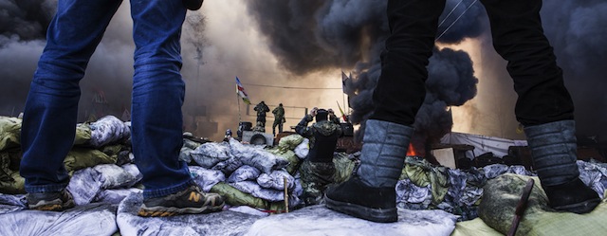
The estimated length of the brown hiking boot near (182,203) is 0.9 ft.
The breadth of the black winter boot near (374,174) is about 0.4 ft.
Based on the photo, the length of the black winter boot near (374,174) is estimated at 1.0 ft.
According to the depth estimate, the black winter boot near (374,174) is 3.4 ft from the camera.
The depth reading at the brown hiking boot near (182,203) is 3.7 ft.
